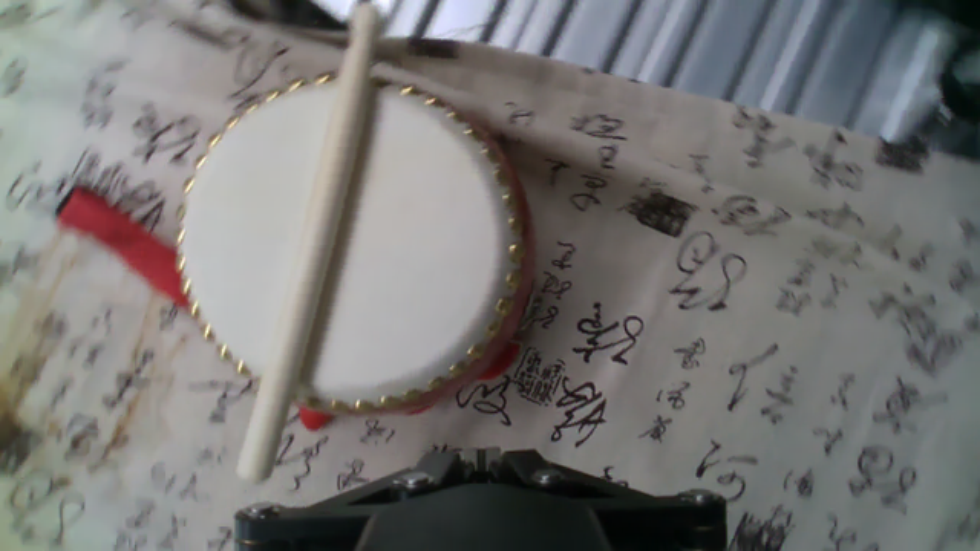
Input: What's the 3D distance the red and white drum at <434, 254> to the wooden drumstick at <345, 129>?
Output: 2.7 inches.
